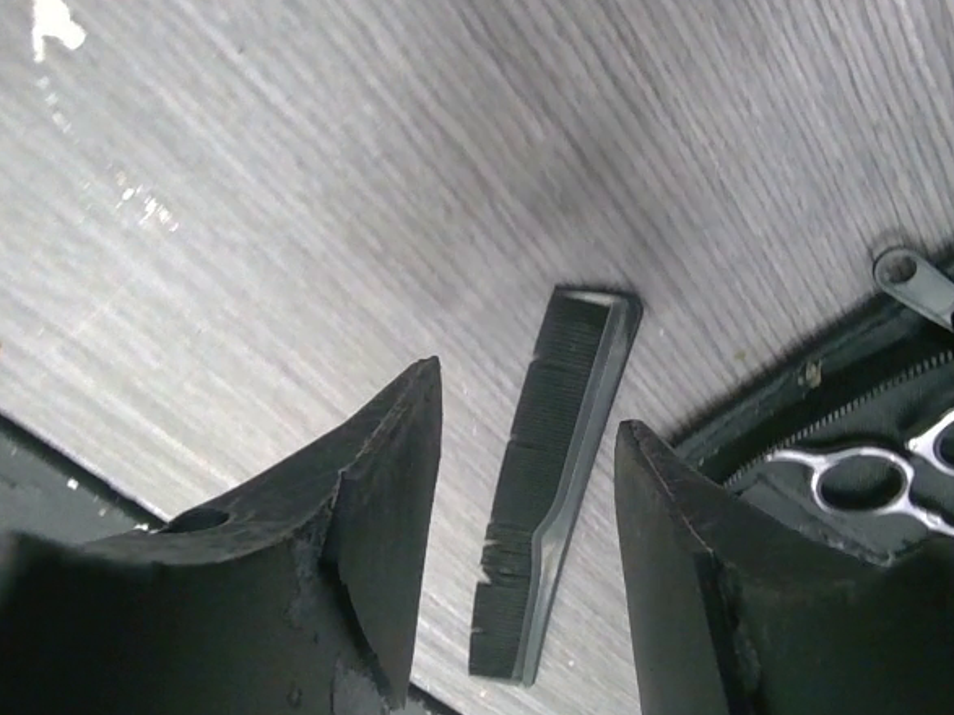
the black comb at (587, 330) left-right relation to gripper:
right
fingertip plane to the black comb:
2.3 centimetres
the scissors left/right from fingers:
right 9.5 centimetres
the scissors ahead of fingertips along the tool axis:
0.7 centimetres
